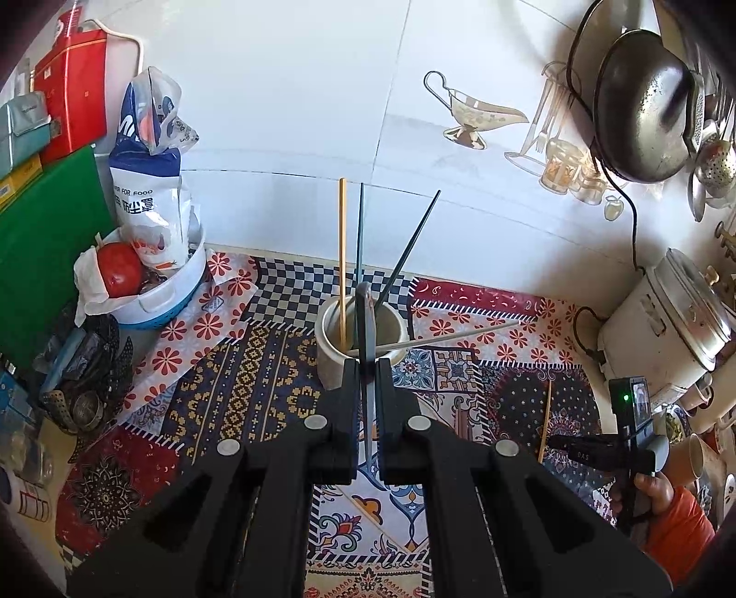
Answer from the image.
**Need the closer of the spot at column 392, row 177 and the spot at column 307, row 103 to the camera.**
spot at column 307, row 103

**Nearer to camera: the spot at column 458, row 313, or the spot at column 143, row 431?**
spot at column 143, row 431

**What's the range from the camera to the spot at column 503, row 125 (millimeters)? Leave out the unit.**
259

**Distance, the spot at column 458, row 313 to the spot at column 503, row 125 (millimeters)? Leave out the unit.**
294

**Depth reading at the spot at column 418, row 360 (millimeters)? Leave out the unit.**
371

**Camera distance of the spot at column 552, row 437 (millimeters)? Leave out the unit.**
302

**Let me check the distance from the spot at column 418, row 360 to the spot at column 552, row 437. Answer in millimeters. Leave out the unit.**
236

